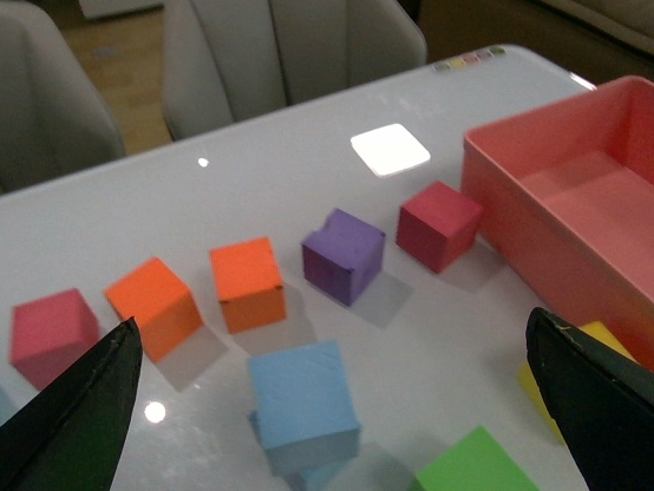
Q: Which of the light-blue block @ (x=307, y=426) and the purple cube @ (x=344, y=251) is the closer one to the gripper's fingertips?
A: The light-blue block.
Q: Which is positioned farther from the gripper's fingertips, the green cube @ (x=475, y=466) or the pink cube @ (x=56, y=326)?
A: The pink cube.
